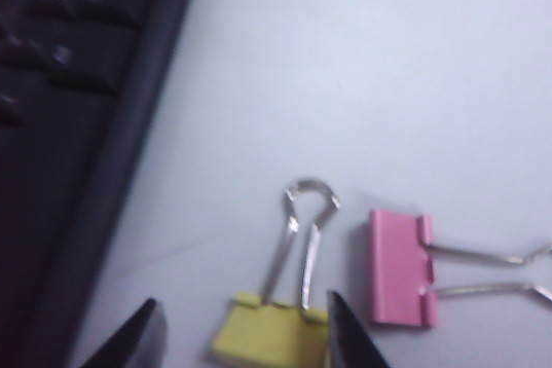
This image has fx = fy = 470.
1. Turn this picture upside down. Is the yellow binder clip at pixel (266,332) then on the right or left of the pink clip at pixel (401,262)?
right
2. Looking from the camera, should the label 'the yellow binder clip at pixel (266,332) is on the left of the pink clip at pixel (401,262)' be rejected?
no
